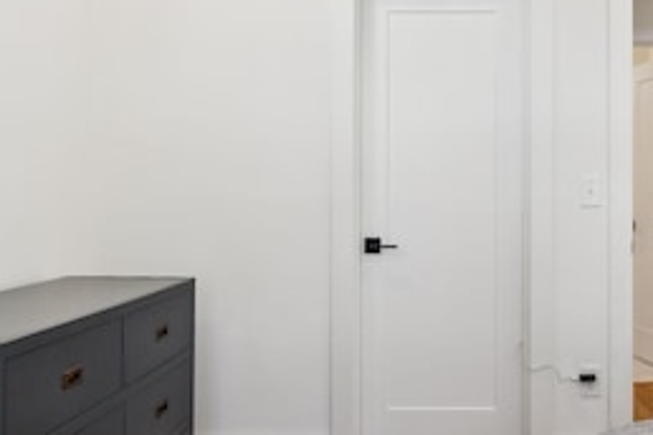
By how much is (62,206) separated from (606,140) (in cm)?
208

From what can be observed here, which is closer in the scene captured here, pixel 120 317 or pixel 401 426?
pixel 120 317

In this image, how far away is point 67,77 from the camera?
2668 mm

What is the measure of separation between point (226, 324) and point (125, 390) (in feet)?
2.52

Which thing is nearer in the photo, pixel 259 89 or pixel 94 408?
pixel 94 408

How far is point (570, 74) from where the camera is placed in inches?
98.7

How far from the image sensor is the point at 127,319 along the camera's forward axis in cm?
203

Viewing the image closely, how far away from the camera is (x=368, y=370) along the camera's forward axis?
109 inches

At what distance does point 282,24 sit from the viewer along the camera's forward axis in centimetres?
267

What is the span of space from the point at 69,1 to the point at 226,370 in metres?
1.54

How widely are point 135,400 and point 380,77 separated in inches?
58.8

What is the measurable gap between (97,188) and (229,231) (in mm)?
543

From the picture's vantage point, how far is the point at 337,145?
263cm

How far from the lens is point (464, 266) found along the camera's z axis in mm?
2704

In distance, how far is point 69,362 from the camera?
1.73 metres

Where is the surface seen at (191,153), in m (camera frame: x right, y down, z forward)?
(-0.51, -0.26, 2.76)

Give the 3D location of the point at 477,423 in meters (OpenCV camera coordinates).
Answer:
(0.63, 0.84, 2.71)

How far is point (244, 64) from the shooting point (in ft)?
8.86

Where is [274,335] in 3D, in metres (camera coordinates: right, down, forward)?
(-0.18, 0.46, 2.74)

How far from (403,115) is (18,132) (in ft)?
4.48

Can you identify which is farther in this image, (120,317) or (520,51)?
(520,51)
